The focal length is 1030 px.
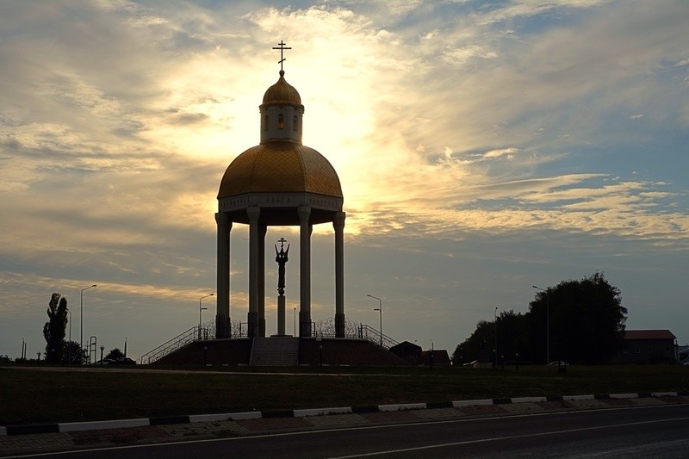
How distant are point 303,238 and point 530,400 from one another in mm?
39529

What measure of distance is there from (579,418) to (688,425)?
3470mm

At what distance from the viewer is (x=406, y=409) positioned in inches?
1120

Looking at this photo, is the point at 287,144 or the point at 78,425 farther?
the point at 287,144

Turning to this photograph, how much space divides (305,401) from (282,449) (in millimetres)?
10142

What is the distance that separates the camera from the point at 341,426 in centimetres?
2455

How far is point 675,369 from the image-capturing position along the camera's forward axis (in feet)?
214

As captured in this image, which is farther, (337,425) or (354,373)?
(354,373)

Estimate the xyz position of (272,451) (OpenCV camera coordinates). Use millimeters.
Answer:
(-1291, 3989, 18547)

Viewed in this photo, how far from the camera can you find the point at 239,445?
19.8m

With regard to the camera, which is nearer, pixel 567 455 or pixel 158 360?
pixel 567 455

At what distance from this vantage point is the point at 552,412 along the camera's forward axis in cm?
2980

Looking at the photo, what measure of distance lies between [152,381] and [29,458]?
1498 cm

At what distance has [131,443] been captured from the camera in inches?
798

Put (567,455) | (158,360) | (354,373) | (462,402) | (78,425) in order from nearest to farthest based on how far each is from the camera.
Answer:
(567,455) → (78,425) → (462,402) → (354,373) → (158,360)

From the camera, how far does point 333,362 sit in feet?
219

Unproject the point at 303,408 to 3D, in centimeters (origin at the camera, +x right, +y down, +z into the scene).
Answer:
(-108, 474, 2733)

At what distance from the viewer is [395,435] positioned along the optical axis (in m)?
21.8

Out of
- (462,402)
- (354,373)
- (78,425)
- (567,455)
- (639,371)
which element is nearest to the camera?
(567,455)

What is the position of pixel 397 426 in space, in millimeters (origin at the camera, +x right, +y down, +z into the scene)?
(1250, 4656, 24391)

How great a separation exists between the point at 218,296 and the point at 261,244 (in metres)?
5.50

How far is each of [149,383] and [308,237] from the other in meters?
40.4

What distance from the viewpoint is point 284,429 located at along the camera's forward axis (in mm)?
23344
